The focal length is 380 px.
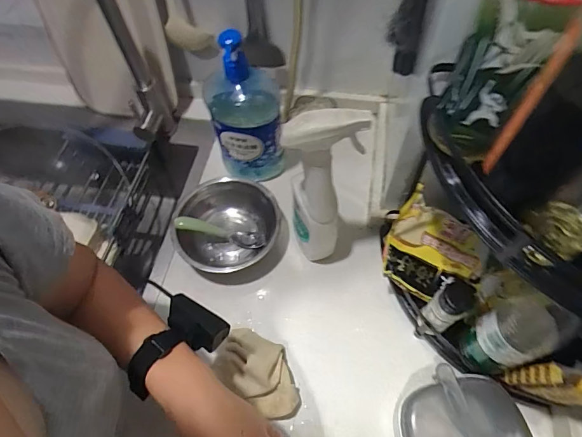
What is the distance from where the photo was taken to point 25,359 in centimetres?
22.8

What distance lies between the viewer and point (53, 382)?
0.244 m

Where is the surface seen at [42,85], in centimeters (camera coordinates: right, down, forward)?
(-50.7, -27.1, 77.0)

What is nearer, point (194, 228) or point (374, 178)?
point (194, 228)

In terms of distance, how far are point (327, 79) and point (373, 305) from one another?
18.77 inches

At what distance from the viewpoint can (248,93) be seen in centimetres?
59.1

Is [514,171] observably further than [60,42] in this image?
No

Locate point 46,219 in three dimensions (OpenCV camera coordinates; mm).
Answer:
(-187, 1, 289)

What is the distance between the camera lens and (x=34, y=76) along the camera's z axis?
29.94 inches

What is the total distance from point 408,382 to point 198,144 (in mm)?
537

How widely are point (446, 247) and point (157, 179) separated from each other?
0.654m

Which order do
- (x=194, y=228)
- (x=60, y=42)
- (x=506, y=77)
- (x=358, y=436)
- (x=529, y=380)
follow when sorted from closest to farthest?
(x=506, y=77)
(x=529, y=380)
(x=358, y=436)
(x=194, y=228)
(x=60, y=42)

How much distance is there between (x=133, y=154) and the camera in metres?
0.739

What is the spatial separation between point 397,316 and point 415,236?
0.421ft

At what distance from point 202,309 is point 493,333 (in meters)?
0.319

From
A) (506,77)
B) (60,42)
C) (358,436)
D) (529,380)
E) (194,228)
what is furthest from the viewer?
(60,42)

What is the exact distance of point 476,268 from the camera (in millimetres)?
521

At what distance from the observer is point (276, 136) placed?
603 millimetres

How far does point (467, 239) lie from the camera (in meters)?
0.535

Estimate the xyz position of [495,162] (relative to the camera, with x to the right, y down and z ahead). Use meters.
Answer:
(0.159, -0.043, 0.294)

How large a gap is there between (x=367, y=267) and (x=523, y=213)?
31.1cm

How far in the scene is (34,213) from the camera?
281mm

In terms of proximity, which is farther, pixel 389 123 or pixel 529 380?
pixel 389 123
